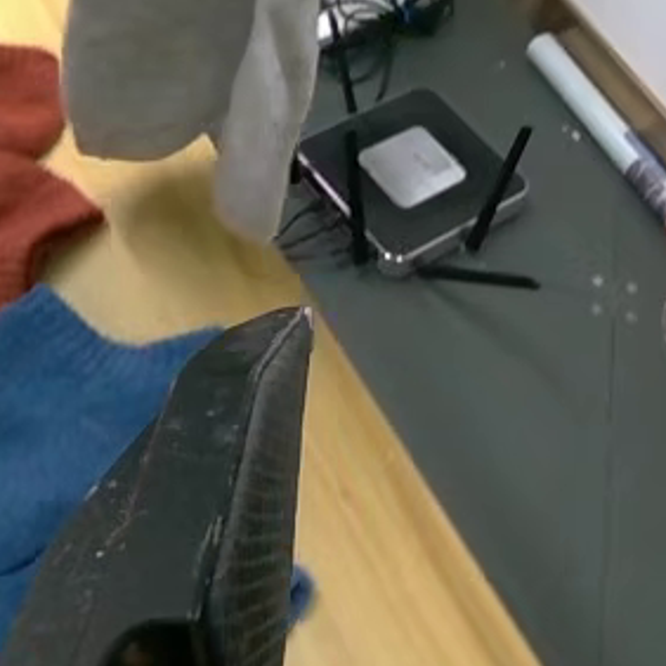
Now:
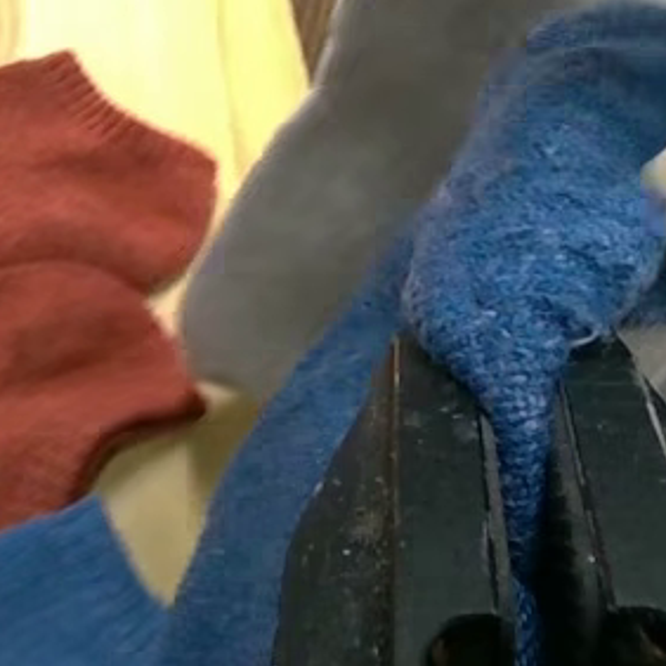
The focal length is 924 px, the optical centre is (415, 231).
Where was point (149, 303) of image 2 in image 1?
[40, 162]
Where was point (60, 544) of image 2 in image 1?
[27, 315]
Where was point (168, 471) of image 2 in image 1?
[91, 256]
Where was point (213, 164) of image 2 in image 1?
[54, 57]
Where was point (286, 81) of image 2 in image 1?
out of view
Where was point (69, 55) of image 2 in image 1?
out of view
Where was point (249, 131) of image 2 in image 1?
hidden
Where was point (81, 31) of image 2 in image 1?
out of view
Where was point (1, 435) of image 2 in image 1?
out of view
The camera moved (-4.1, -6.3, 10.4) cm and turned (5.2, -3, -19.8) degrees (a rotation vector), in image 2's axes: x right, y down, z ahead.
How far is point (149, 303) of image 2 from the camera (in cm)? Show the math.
Match in image 1: (40, 162)
Lens distortion: small
With the camera's turn undone = (40, 162) rotated by (-5.2, 3, 19.8) degrees = (127, 133)
Parallax in y = 133 - 303 = -170 px
Pixels from centre = 133 - 231 = -98 px
Depth = (focal length * move down - pixels from centre * move ahead) / parallax = (924 * (-6.3) - (-98) * 10.4) / (-170) = (-5821.2 - (-1019.2)) / (-170) = -4802 / (-170) = 28.2 cm
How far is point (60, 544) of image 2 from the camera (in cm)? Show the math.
Match in image 1: (27, 315)
Lens distortion: small
With the camera's turn undone = (27, 315) rotated by (-5.2, 3, 19.8) degrees = (60, 269)
Parallax in y = 269 - 544 = -275 px
Pixels from centre = 269 - 231 = 38 px
Depth = (focal length * move down - pixels from centre * move ahead) / parallax = (924 * (-6.3) - 38 * 10.4) / (-275) = (-5821.2 - 395.2) / (-275) = -6216.4 / (-275) = 22.6 cm
